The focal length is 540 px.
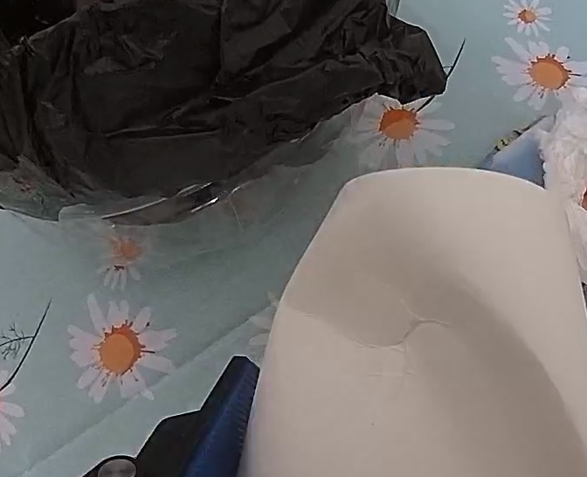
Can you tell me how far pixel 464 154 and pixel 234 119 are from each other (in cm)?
18.2

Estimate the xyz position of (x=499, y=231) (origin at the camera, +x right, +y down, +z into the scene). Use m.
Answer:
(0.041, -0.001, 0.103)

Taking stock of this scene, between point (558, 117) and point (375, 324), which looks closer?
point (375, 324)

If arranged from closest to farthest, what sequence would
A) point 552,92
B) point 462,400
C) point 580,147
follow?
1. point 462,400
2. point 580,147
3. point 552,92

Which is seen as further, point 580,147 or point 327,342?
point 580,147

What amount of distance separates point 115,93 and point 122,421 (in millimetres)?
191

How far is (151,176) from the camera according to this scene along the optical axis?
16.5 cm

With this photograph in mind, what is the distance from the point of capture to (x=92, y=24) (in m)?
0.12

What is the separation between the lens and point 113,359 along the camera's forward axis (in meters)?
0.28

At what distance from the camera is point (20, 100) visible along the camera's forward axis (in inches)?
5.19

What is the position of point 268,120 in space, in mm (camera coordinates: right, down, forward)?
(-8, -35, 158)

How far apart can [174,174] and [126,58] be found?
0.04 m

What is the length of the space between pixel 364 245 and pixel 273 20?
0.07 meters

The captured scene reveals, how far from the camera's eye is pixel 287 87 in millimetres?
144

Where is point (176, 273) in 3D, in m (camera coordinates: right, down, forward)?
(-0.065, 0.019, 0.291)

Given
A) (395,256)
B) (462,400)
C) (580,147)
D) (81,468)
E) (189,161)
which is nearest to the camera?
(462,400)

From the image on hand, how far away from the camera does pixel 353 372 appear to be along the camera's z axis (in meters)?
0.10

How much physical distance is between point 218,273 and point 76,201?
11.7 centimetres

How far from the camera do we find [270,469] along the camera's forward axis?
0.299 feet

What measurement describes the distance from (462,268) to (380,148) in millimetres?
208

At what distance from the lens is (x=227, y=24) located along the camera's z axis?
13.0cm

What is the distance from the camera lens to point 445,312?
0.10 m

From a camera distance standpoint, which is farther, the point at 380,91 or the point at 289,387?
the point at 380,91
